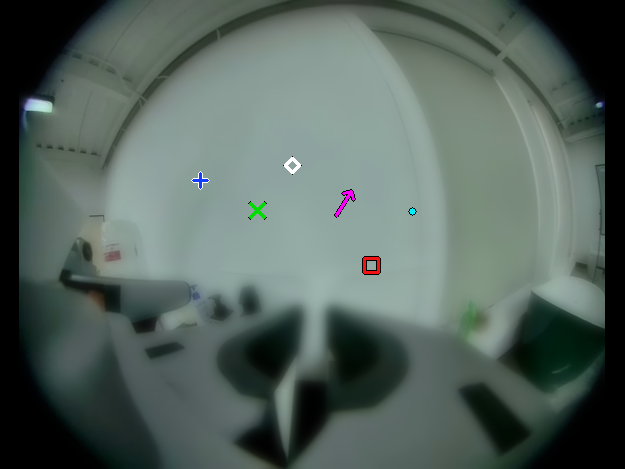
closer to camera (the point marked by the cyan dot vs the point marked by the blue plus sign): the point marked by the cyan dot
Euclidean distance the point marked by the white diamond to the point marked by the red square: 34.9 cm
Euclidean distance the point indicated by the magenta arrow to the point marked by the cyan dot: 17.6 cm
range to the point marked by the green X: 38.8 cm
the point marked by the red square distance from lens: 35.4 cm
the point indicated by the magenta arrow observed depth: 34.3 cm
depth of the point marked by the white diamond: 35.8 cm
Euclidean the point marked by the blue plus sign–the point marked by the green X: 29.0 cm
